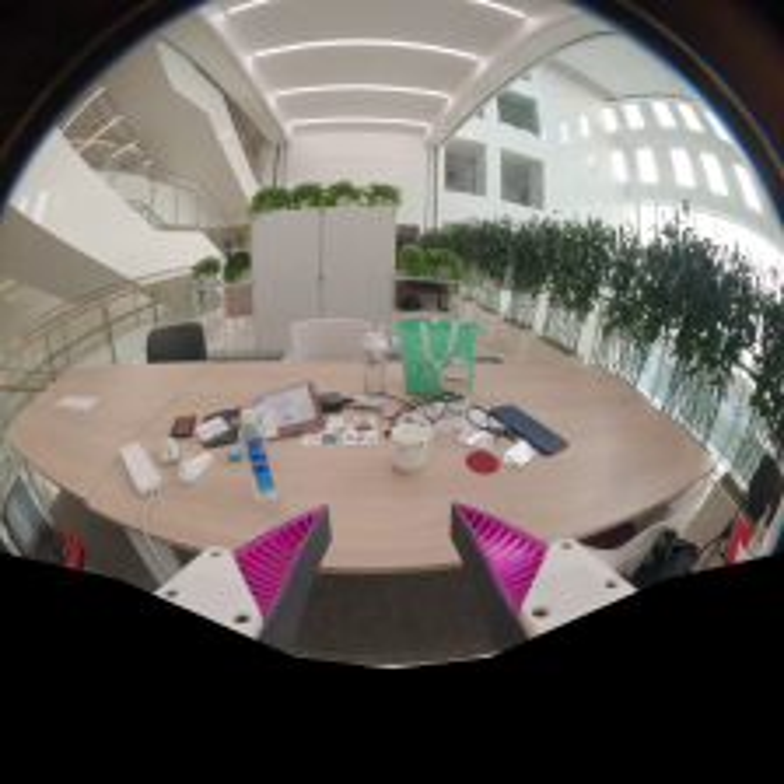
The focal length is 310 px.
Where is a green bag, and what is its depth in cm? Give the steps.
Location: (439, 358)
Edges: (437, 320), (437, 393)
Span in pixels = 393 − 320 = 73 px
Actual span ≈ 26.1 cm
Distance from the camera = focal length × actual span ÷ span in pixels = 310 × 26.1 ÷ 73 = 110.8 cm
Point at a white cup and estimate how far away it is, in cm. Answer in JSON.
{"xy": [411, 442], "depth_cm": 67.4}
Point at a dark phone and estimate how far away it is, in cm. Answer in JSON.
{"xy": [523, 425], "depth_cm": 91.2}
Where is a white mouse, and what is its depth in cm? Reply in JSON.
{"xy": [190, 467], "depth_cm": 59.7}
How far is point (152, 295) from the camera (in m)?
3.529
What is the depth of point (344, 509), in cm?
58.7
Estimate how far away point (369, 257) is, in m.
3.028
